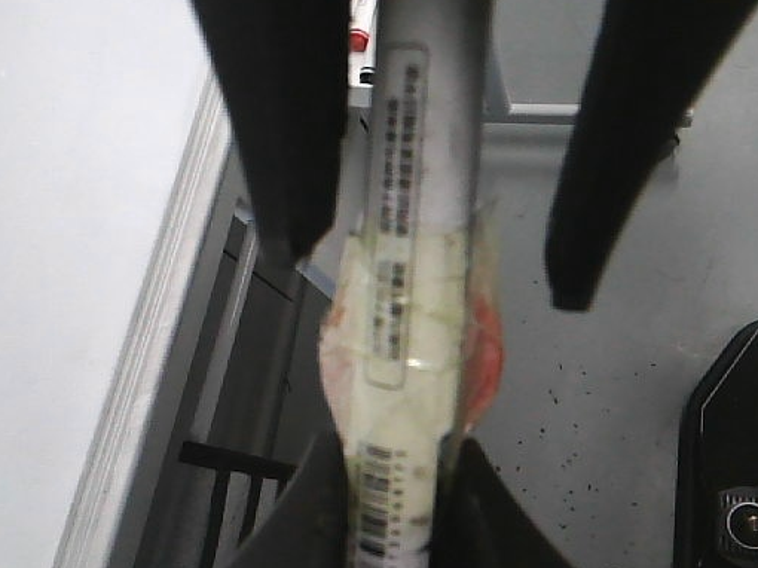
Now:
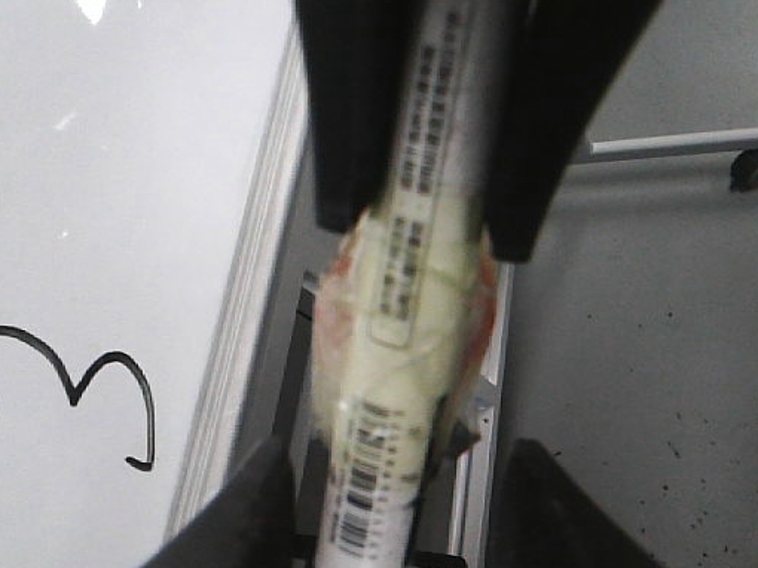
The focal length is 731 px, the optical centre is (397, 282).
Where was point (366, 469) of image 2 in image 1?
moved
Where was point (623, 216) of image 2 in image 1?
[531, 176]
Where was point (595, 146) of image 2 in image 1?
[513, 107]
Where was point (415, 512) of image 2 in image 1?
moved
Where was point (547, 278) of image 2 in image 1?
hidden
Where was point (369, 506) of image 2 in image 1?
moved
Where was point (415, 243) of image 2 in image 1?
moved
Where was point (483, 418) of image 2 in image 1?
hidden
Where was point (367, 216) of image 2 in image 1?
moved
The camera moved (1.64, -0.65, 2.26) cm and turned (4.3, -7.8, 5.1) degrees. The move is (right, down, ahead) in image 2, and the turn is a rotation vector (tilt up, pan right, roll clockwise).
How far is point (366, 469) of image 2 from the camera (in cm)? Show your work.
In image 1: it moved, so can't triangulate
Depth ≈ 10.1 cm
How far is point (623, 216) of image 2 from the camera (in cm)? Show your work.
In image 1: (531, 176)
Lens distortion: small
Without the rotation = (531, 176) rotated by (-4.3, 7.8, -5.1) degrees = (627, 213)
Shift in x = 627 − 623 = 4 px, too small to triangulate
Depth ≈ 115.6 cm
